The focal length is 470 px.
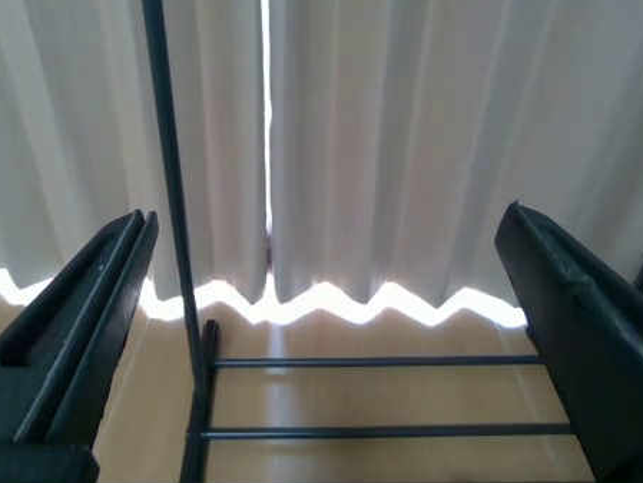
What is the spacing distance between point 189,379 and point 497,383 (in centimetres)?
65.1

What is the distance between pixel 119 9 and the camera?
0.766m

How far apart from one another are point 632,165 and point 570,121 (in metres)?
0.159

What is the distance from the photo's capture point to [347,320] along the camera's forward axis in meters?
1.127

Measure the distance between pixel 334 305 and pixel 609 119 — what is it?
0.673 m

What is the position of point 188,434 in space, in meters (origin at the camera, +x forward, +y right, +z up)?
(0.827, -0.243, -0.351)

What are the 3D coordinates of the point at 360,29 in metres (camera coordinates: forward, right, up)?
(0.804, 0.064, 0.363)

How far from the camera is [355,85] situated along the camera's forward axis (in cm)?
85.5

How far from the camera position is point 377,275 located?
1110 millimetres

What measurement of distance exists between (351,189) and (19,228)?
82.1 cm

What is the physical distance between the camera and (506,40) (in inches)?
31.73

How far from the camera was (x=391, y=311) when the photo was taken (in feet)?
3.785

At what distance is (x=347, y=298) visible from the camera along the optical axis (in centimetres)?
113.3

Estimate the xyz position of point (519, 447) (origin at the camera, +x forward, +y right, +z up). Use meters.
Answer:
(0.888, 0.366, -0.385)

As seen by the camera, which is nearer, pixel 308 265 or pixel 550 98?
pixel 550 98

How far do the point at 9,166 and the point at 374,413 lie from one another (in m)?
0.960

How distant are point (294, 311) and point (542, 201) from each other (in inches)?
23.42

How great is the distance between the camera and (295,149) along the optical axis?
938 millimetres

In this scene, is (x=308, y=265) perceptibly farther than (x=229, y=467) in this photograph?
Yes

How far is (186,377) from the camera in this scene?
970 mm
